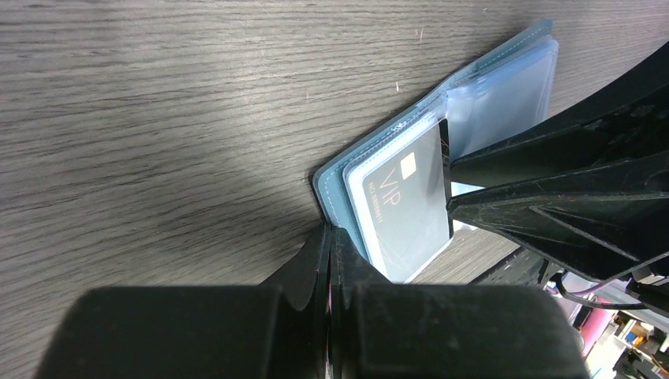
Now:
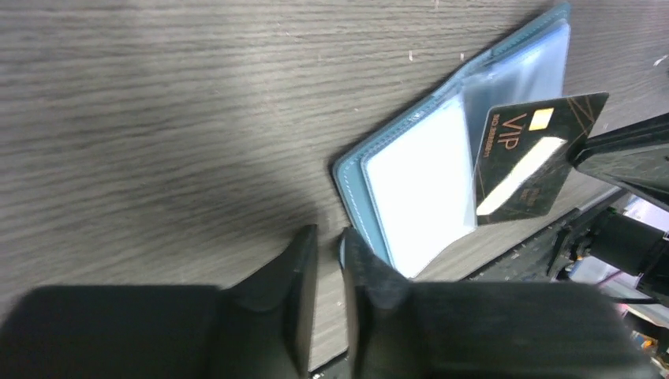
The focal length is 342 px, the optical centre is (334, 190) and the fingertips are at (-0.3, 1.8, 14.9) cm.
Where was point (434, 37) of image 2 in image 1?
[419, 67]
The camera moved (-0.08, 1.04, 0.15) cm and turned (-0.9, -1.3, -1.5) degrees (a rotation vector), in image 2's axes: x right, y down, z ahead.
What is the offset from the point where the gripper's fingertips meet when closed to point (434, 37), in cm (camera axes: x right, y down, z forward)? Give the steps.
Match in image 1: (419, 67)
Lens distortion: small
Without the rotation = (419, 67) rotated by (0.9, 1.3, 1.5) degrees = (431, 63)
Disparity in y = 63 - 37 = 26 px
Pixels from centre = 63 - 190 = -127 px
Depth = (focal length * move down - pixels from centre * move ahead) / disparity = (342 * 1.04 - (-127) * 0.15) / 26 = (355.68 - (-19.05)) / 26 = 374.73 / 26 = 14.4 cm
Right of the camera = (x - centre x) * depth / focal length = (434 - 334) * 14.4 / 342 = 4.2 cm
Down from the camera = (y - centre y) * depth / focal length = (37 - 190) * 14.4 / 342 = -6.4 cm
From the fingertips = (right, down, depth) - fingertips = (4.2, -6.4, 14.4) - (-0.3, 1.8, 14.9) = (4.5, -8.2, -0.5) cm
Between the fingers? no
